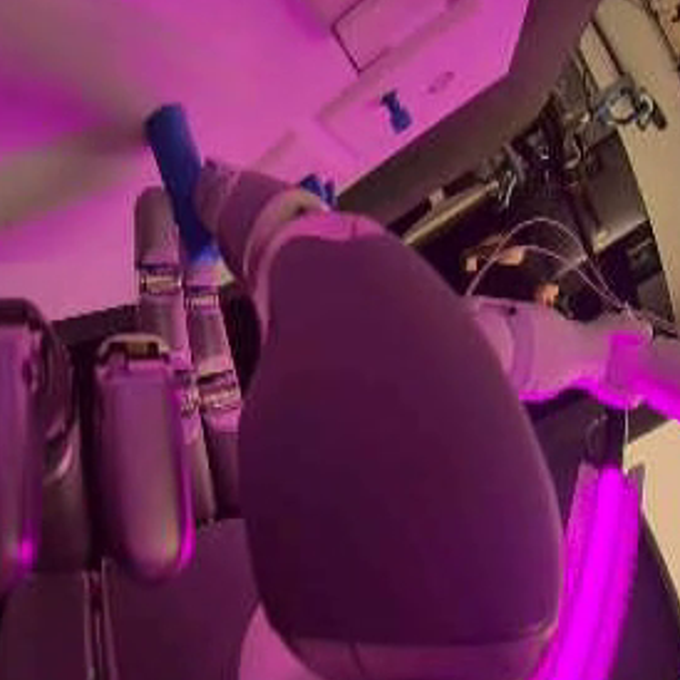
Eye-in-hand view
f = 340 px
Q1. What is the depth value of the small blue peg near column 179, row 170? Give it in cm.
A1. 10.4 centimeters

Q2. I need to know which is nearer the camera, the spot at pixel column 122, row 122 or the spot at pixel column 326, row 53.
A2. the spot at pixel column 122, row 122

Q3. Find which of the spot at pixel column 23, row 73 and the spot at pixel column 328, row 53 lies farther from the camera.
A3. the spot at pixel column 328, row 53

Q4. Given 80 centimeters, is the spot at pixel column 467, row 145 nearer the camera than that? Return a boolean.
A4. true

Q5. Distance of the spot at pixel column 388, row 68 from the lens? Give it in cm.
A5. 16.5 centimeters

